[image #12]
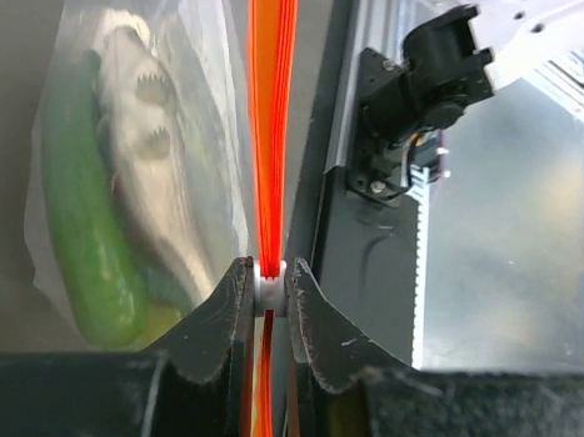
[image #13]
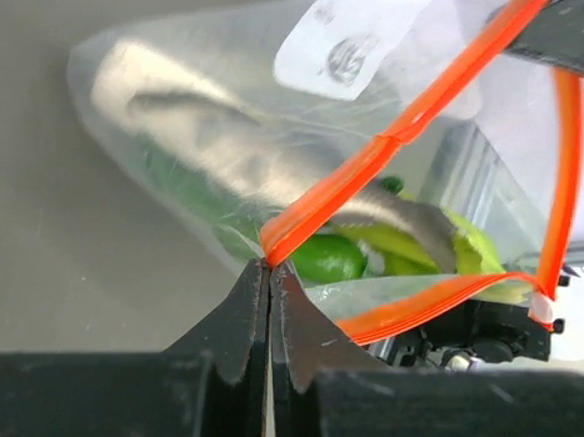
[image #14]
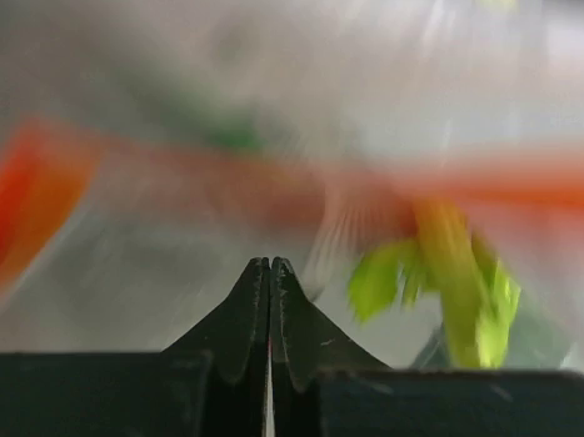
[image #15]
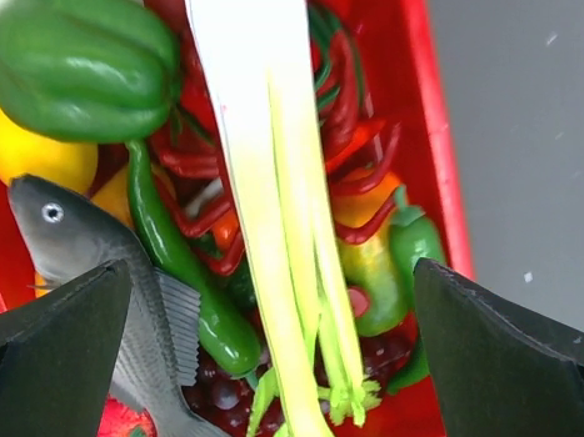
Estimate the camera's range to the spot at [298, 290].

Close to 9.5 inches.

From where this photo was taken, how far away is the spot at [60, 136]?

I'd estimate 9.7 inches.

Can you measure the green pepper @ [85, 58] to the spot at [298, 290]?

It comes to 5.8 inches.

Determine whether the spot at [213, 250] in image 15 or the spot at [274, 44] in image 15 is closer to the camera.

The spot at [274, 44] in image 15 is nearer the lens.

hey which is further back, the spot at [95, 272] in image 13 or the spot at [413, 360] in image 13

The spot at [413, 360] in image 13 is farther.

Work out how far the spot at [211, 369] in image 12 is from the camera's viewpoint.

Its depth is about 2.8 inches.

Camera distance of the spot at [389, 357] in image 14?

About 10.4 inches from the camera.

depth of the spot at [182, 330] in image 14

Roughly 7.2 inches from the viewpoint.

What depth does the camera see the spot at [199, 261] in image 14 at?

The depth is 7.0 inches.

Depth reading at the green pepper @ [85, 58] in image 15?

Approximately 8.5 inches.

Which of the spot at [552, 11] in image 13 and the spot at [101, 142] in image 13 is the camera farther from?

The spot at [101, 142] in image 13 is the farther one.

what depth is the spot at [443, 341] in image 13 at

It's 20.8 inches away.

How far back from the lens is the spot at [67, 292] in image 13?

The camera is 13.1 inches from the spot at [67, 292] in image 13.

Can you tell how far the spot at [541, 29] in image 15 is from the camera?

Maybe 14.4 inches.

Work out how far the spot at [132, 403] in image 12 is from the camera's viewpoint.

The spot at [132, 403] in image 12 sits about 1.4 inches away.

